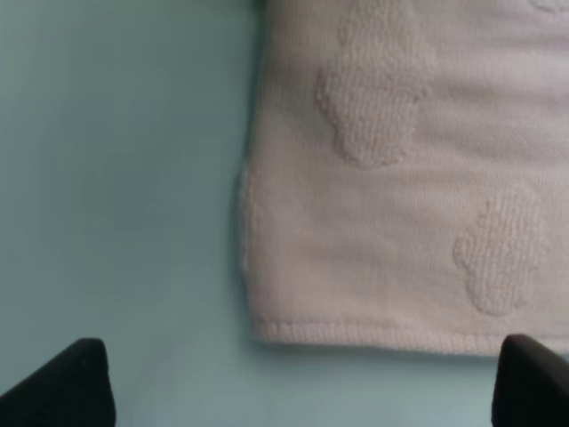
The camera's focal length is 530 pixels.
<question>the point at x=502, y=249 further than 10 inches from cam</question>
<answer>No.</answer>
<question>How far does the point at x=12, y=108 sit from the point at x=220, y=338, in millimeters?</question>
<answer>90</answer>
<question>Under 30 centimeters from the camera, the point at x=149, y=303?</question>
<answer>Yes.</answer>
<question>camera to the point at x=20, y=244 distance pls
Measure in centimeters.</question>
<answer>16.0</answer>
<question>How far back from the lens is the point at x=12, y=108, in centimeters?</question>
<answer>15.6</answer>
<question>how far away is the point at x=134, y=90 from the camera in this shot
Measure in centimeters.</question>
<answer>15.4</answer>
